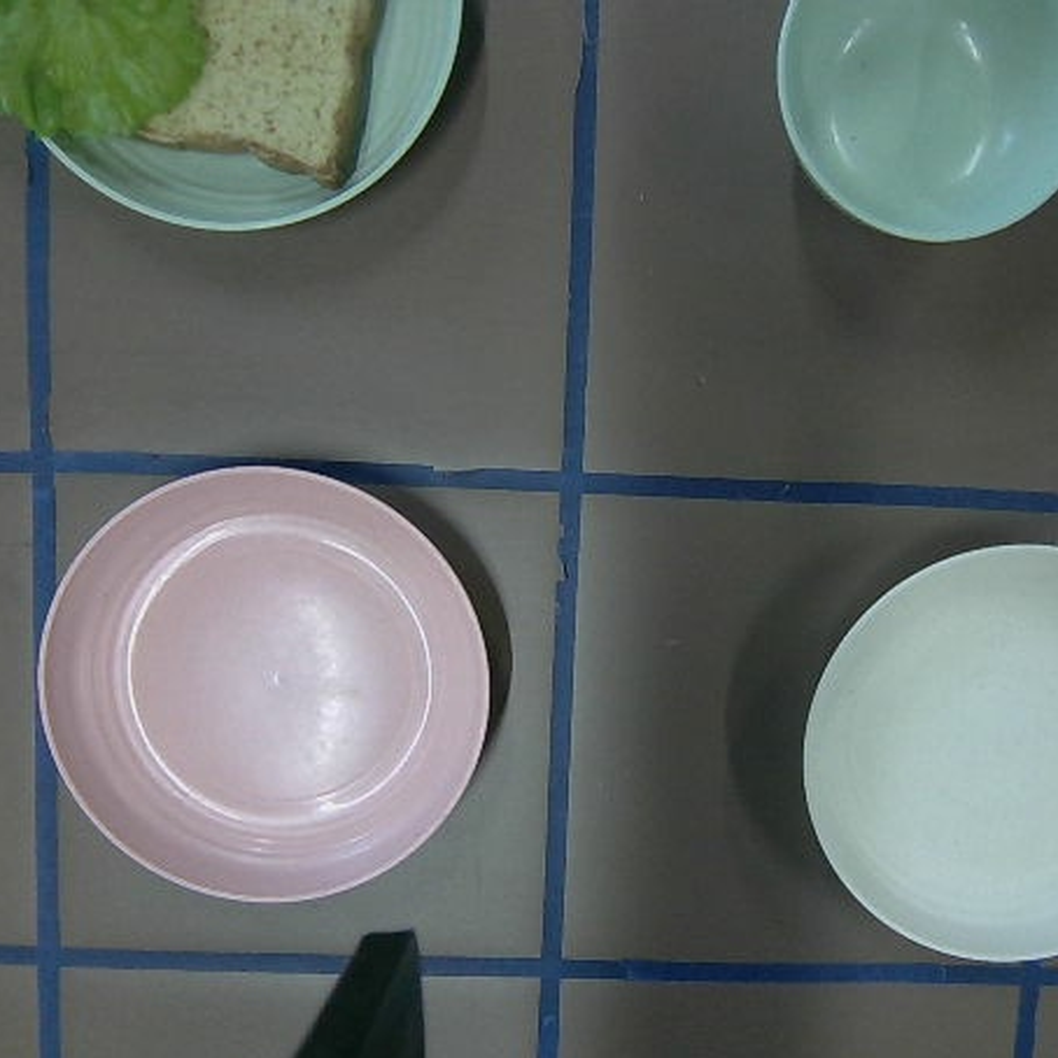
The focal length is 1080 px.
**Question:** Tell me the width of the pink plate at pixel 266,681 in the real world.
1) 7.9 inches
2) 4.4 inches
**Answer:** 1) 7.9 inches

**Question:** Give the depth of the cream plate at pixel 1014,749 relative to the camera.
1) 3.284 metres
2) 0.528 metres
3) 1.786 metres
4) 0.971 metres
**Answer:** 2) 0.528 metres

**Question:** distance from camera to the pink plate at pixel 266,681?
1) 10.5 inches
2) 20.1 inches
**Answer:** 2) 20.1 inches

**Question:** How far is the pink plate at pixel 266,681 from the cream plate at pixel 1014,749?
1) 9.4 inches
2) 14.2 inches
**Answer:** 2) 14.2 inches

